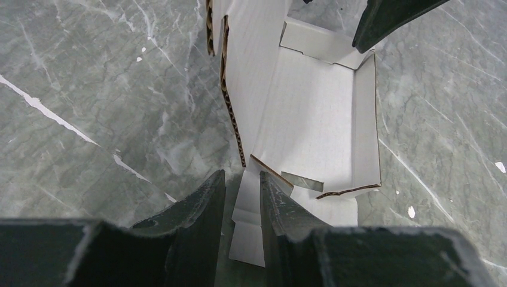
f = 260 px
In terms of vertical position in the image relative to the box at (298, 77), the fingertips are further down.
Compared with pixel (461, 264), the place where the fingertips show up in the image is higher.
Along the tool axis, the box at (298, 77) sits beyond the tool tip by 3.8 inches.
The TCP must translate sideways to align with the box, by 1.7 inches to the right.
